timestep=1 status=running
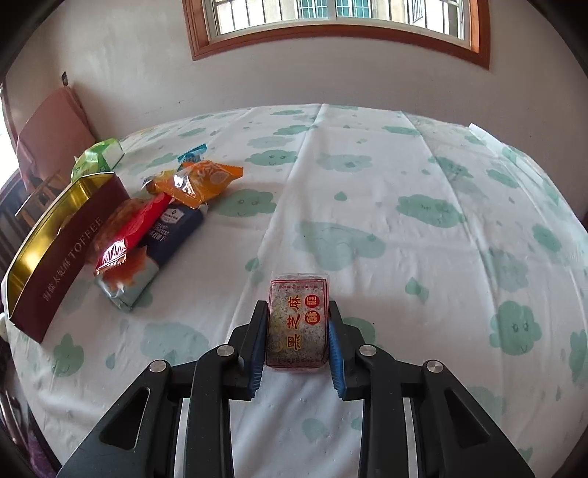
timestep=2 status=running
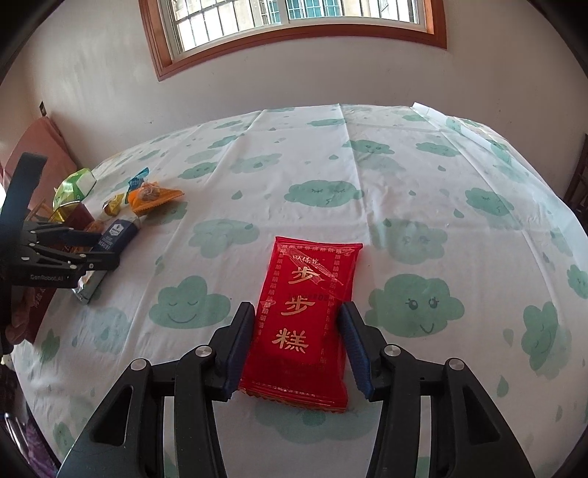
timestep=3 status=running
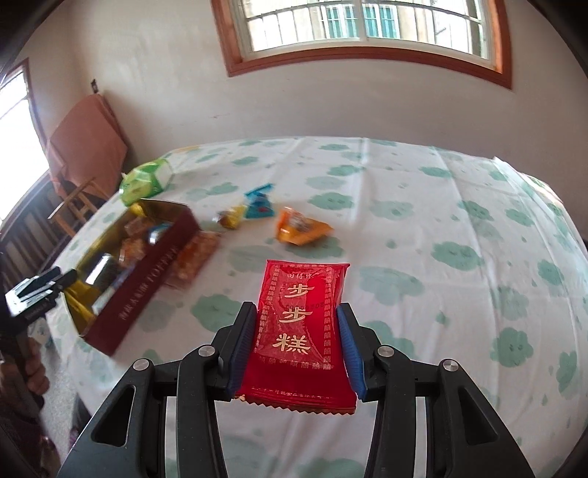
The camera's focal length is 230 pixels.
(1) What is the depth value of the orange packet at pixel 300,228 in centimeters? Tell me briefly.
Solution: Estimated at 25.2 centimetres.
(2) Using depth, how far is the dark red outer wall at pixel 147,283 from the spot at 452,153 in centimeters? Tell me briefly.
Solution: I get 64.4 centimetres.
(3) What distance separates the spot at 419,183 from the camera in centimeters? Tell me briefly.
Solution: About 32.9 centimetres from the camera.
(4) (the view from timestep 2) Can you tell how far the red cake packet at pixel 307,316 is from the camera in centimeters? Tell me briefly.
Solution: 11.5 centimetres, roughly.
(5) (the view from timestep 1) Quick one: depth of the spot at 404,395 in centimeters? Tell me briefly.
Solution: Its depth is about 6.5 centimetres.
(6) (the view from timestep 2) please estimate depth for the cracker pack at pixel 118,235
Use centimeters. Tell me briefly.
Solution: Estimated at 19.4 centimetres.
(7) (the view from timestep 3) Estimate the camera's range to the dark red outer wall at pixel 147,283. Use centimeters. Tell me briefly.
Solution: 24.0 centimetres, roughly.
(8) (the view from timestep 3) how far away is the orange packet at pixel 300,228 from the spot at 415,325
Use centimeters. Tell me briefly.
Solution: My estimate is 15.9 centimetres.
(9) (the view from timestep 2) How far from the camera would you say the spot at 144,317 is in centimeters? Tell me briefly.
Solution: The depth is 14.4 centimetres.
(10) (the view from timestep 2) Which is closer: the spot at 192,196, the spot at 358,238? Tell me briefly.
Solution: The spot at 358,238 sits closer.
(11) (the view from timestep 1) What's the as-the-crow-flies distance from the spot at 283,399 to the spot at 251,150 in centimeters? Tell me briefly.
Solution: They're about 29.0 centimetres apart.
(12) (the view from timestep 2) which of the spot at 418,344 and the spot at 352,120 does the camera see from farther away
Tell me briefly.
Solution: The spot at 352,120.
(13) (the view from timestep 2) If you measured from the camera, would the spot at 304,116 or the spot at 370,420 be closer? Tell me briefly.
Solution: The spot at 370,420 is in front.
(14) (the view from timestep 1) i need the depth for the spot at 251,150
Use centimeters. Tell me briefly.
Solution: The depth is 28.7 centimetres.
